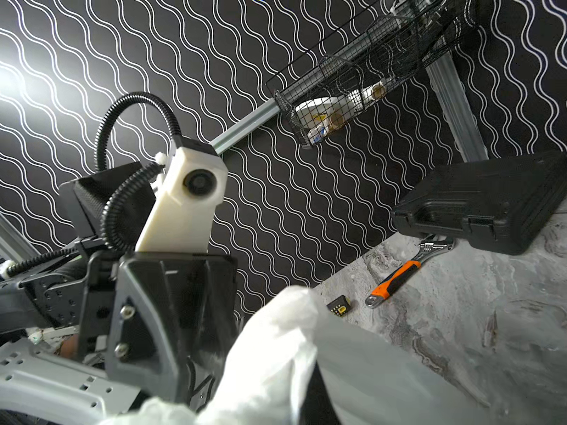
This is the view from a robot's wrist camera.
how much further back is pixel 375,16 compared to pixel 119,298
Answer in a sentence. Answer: It's 351 mm deeper.
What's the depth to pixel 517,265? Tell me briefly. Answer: Estimated at 323 mm.
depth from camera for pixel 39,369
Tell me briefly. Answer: Depth: 286 mm.
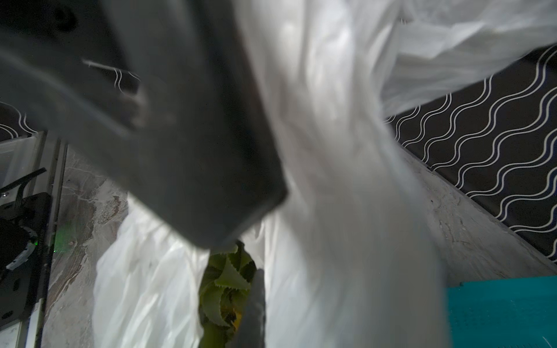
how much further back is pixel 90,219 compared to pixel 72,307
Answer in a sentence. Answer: It's 72 mm deeper.
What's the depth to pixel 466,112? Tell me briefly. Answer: Estimated at 394 mm.
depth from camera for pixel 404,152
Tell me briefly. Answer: Depth: 483 mm.
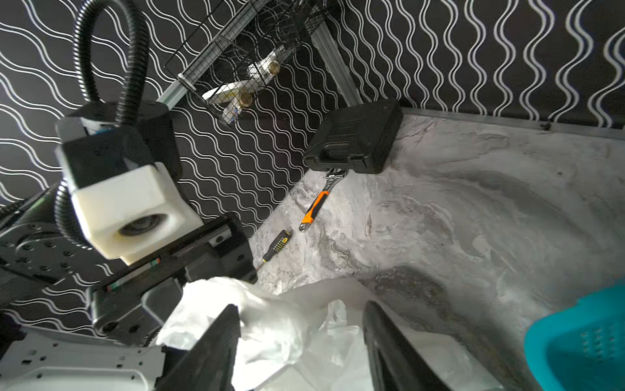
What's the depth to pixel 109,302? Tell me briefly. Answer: Estimated at 130 mm.
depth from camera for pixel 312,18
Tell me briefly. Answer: Depth: 518 mm.
